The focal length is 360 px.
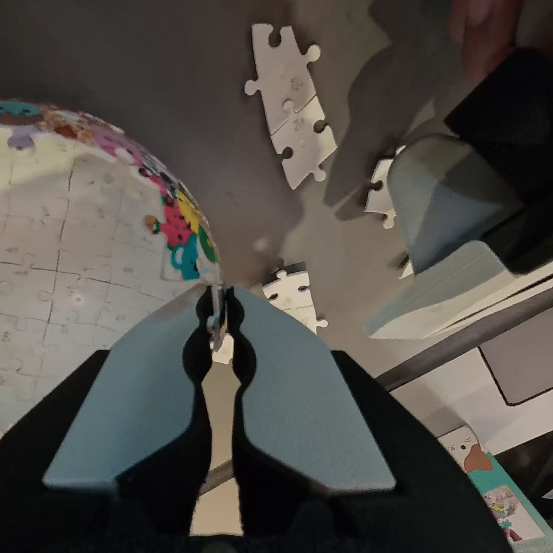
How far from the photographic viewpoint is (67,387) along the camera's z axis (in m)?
0.073

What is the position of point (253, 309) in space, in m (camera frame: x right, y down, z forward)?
(-0.008, 0.011, 0.110)

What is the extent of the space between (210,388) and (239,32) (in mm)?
206

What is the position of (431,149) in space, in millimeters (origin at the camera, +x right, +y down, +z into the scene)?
(49, -40, 133)

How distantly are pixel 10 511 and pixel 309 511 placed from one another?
0.049 metres

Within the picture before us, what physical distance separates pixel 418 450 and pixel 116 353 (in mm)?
72

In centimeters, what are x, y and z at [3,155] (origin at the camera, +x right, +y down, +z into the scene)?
(-6.9, -3.0, 8.4)

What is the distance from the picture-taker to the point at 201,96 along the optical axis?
16.8 centimetres

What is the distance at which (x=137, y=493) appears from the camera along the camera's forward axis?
0.056 meters

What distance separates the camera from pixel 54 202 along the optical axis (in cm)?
15.9

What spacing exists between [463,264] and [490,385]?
24.2cm

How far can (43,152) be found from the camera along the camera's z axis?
0.084 meters

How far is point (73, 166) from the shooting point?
9.1cm

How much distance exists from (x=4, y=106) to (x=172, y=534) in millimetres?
273

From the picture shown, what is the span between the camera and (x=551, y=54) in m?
0.110

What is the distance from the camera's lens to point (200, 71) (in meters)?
0.163

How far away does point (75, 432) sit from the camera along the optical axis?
6.3cm
